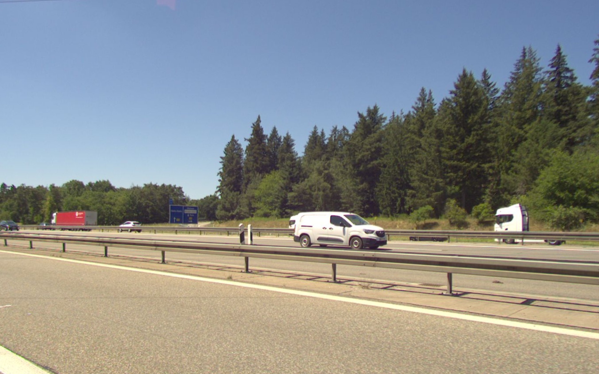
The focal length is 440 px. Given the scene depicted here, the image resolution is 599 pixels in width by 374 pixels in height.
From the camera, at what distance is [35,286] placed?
398 inches

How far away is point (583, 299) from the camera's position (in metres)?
9.12

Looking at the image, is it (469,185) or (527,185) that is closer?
(527,185)

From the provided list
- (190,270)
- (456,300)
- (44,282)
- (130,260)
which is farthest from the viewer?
(130,260)

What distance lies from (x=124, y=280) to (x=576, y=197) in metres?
58.5

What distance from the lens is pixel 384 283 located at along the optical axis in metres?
11.2

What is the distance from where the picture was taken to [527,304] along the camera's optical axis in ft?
27.2

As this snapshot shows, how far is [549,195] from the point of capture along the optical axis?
196 feet

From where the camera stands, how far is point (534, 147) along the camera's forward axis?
252 feet

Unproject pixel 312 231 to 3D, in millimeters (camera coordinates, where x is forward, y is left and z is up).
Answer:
(22202, -608, -2214)

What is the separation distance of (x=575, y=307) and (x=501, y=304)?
45.0 inches

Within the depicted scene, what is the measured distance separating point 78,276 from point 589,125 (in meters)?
93.4

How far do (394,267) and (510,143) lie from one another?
270 feet

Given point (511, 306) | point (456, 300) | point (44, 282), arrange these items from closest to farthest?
point (511, 306), point (456, 300), point (44, 282)

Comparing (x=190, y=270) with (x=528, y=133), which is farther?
(x=528, y=133)

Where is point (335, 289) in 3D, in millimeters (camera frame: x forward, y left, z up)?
(9941, -796, -2257)

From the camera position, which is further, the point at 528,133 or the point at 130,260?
the point at 528,133

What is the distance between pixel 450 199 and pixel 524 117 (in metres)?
18.4

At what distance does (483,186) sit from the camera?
81.5m

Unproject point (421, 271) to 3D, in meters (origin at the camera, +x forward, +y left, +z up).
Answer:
(8.56, -2.31, -1.59)

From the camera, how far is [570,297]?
920 cm

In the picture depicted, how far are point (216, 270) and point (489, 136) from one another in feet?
251

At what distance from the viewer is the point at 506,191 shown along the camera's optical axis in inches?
3004
